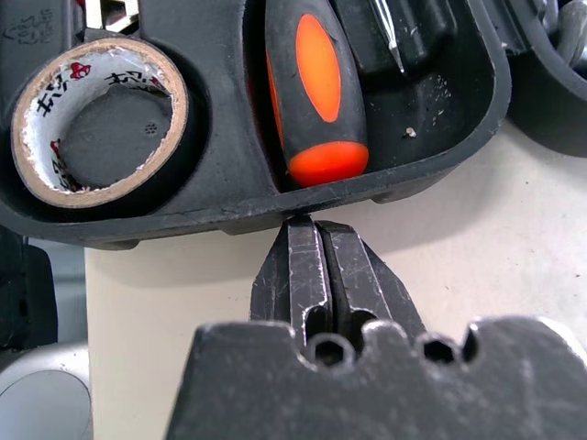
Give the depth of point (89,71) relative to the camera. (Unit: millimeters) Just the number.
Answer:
119
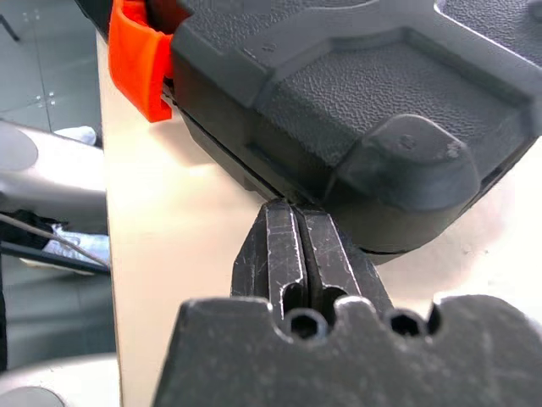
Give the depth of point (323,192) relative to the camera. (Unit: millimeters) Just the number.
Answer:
99
